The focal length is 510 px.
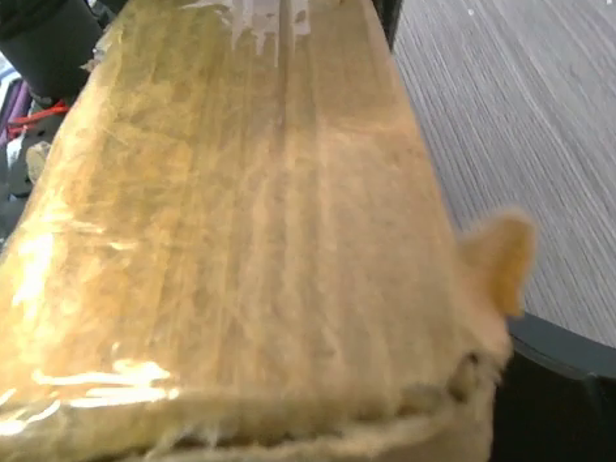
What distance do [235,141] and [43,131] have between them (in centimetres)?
30.8

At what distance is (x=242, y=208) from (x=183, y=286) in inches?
0.48

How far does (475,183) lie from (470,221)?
21 millimetres

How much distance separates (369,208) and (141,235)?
1.09 inches

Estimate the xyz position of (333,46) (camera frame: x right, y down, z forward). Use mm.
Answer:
(4, -30, 81)

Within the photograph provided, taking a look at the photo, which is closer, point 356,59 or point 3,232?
point 356,59

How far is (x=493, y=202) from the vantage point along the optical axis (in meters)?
0.24

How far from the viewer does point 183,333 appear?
5.3 centimetres

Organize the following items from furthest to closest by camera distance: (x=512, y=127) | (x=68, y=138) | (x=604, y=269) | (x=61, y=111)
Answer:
(x=61, y=111), (x=512, y=127), (x=604, y=269), (x=68, y=138)

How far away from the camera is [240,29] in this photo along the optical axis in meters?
0.09

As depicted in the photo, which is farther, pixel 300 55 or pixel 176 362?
pixel 300 55

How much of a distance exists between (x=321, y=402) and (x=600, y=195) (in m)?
0.22

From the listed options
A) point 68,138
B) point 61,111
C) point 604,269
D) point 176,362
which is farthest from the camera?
point 61,111

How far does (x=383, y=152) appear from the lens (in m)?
0.07

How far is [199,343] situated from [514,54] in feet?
0.93

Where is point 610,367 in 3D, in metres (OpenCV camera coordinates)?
(0.042, 0.019, 0.074)

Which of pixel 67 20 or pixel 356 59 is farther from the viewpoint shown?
pixel 67 20

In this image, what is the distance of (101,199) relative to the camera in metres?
0.06

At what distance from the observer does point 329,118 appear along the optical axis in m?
0.07

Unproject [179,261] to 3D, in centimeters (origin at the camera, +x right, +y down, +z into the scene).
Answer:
(-1.5, 0.4, 5.8)

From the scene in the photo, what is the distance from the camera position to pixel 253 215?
0.06m

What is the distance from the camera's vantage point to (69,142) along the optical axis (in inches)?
2.79

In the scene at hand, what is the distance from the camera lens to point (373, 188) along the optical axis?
6.3 cm
